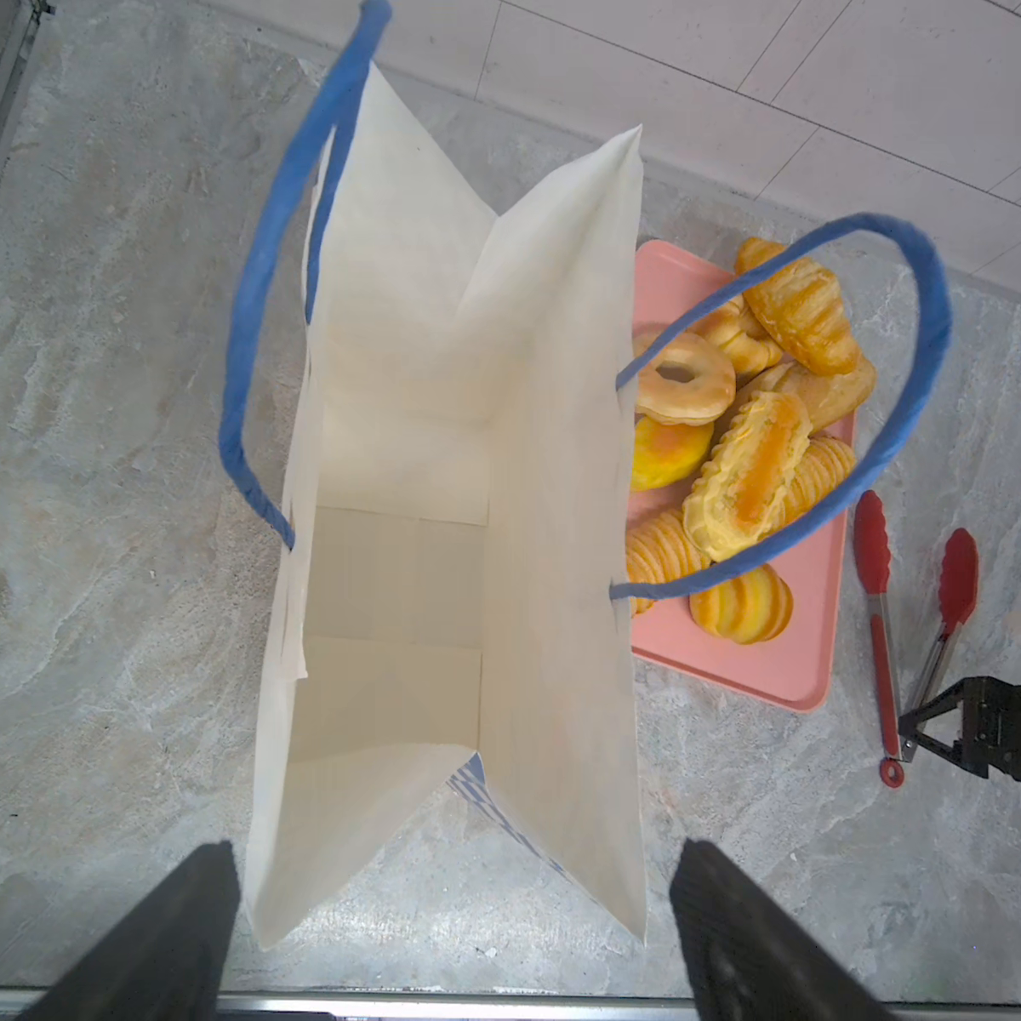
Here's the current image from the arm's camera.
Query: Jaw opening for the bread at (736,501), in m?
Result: approx. 0.07 m
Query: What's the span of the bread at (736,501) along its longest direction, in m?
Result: approx. 0.15 m
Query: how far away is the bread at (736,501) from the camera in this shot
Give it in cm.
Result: approx. 46 cm
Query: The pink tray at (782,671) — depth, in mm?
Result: approx. 509 mm
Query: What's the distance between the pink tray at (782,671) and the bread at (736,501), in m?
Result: approx. 0.16 m
